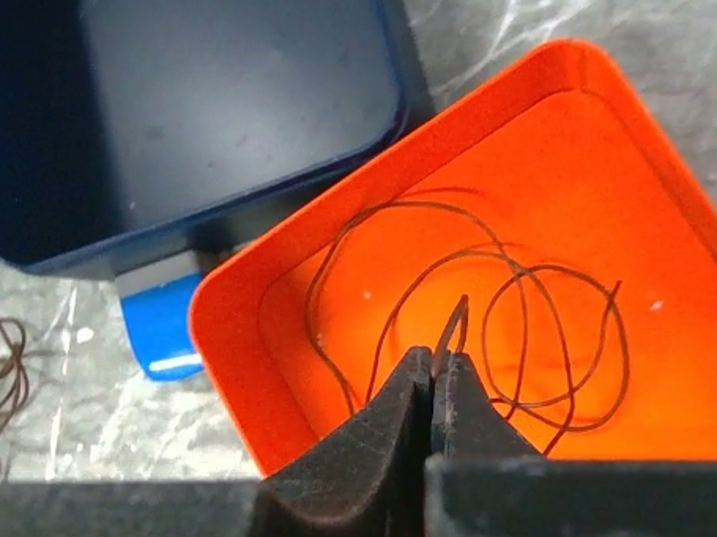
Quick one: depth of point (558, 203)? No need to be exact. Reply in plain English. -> Roughly 0.28 m.
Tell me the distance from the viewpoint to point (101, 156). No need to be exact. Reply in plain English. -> I'd say 0.36 m.
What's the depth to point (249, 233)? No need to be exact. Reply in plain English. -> About 0.31 m from the camera.
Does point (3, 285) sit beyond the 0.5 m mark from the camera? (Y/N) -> N
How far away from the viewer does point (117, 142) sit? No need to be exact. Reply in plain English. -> It's roughly 0.35 m from the lens.
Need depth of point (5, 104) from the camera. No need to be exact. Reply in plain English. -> I'd say 0.33 m.
